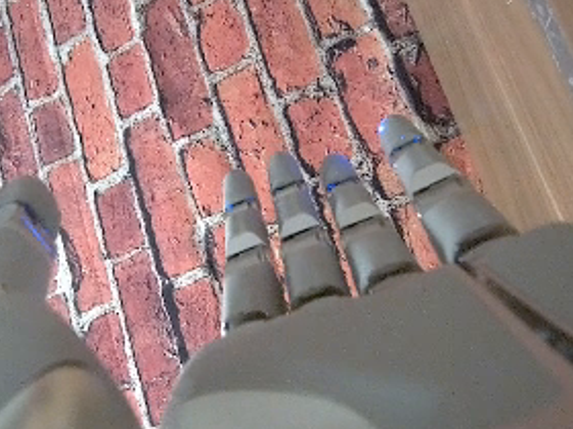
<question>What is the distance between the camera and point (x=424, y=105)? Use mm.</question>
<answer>498mm</answer>
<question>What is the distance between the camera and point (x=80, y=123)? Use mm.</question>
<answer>577mm</answer>
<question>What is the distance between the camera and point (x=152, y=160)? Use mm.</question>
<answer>548mm</answer>
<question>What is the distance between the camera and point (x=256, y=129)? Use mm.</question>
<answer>525mm</answer>
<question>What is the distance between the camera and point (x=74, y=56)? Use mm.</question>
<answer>586mm</answer>
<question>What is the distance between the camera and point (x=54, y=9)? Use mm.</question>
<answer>599mm</answer>
